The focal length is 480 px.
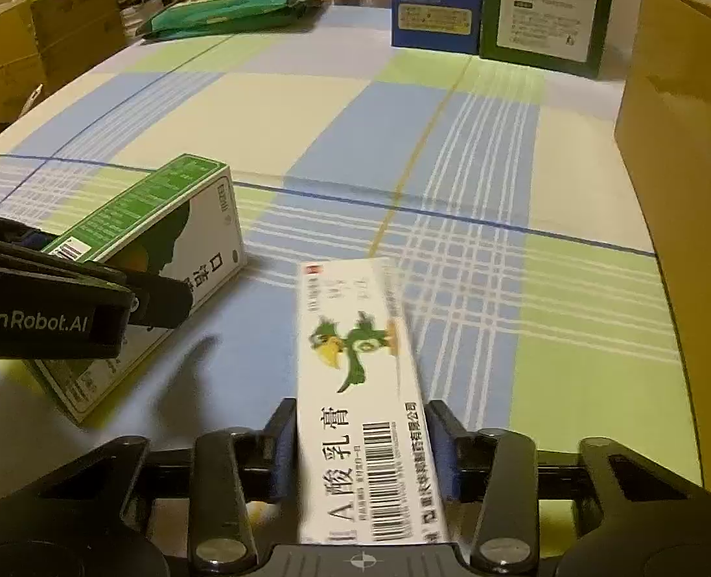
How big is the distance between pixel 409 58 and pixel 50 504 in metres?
0.47

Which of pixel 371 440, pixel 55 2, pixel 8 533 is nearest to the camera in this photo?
pixel 8 533

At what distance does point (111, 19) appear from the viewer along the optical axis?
1.10m

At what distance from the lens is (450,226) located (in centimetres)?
25.4

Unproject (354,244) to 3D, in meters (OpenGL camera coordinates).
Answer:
(-0.001, 0.022, -0.246)

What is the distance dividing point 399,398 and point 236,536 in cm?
8.0

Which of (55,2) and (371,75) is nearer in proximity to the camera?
(371,75)

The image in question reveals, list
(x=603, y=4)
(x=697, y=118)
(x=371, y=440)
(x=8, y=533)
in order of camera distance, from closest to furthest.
(x=8, y=533), (x=371, y=440), (x=697, y=118), (x=603, y=4)

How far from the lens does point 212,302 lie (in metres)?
0.22

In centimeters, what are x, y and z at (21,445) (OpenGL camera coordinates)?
(-13.9, -6.5, -16.1)

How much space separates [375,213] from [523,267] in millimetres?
85

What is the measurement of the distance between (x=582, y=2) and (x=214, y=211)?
0.40 m

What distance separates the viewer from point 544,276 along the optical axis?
8.90 inches

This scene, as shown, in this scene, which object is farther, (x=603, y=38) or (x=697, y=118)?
(x=603, y=38)

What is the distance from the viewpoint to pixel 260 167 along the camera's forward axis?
30.1 cm

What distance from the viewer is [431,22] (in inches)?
17.31

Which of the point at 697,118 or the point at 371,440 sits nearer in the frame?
the point at 371,440

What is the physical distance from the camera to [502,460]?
0.08 meters

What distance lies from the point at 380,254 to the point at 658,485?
0.18 meters

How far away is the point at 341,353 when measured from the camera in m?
0.15

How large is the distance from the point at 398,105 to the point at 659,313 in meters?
0.25

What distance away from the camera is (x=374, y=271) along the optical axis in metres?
0.17

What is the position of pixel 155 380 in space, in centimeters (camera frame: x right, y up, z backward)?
(-8.2, -3.8, -18.7)
